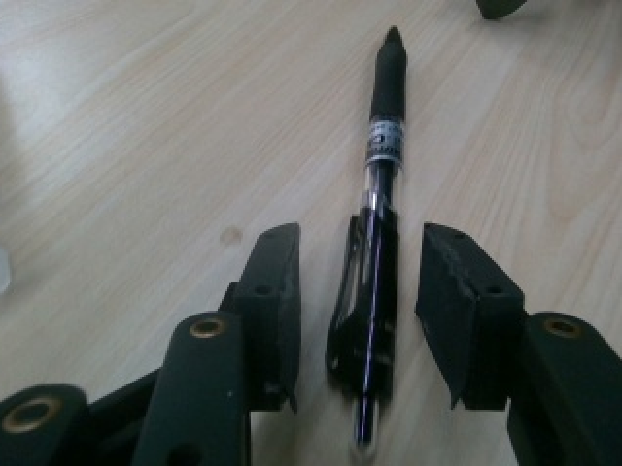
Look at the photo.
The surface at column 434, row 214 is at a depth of 13.0 cm.
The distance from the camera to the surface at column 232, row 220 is 12.4 cm.
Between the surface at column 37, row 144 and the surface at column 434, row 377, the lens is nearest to the surface at column 434, row 377.
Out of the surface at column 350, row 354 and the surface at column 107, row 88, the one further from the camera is the surface at column 107, row 88.
